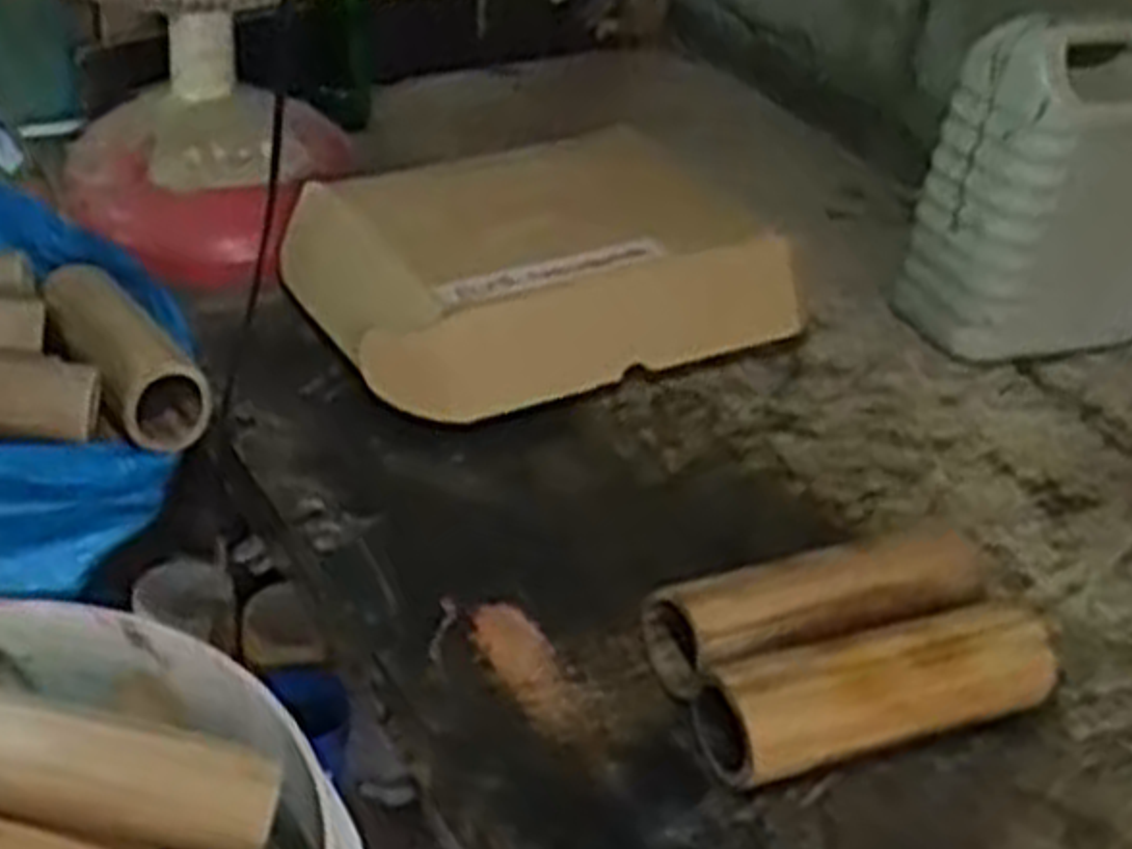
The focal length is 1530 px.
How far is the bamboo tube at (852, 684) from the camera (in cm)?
76.0
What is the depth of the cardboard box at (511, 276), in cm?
104.0
